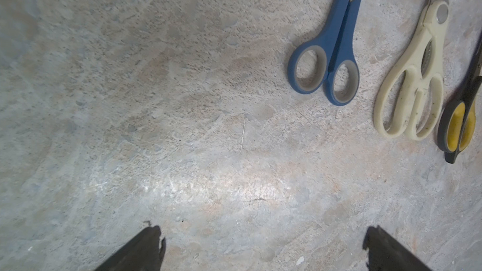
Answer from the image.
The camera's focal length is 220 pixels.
For the fingertips to be even with the dark blue scissors, the arm must advance 10 cm.
In the camera picture, the vertical way to aim at the dark blue scissors is up.
To center on the dark blue scissors, the arm must translate right.
